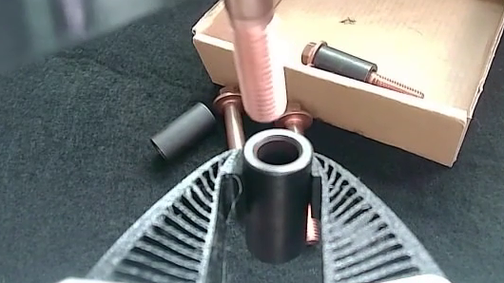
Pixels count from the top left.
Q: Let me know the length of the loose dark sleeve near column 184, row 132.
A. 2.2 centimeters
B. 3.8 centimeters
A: B.
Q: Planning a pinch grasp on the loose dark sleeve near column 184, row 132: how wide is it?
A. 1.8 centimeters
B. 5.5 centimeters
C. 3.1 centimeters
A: A.
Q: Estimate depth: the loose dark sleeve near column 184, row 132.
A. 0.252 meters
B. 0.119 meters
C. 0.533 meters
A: A.
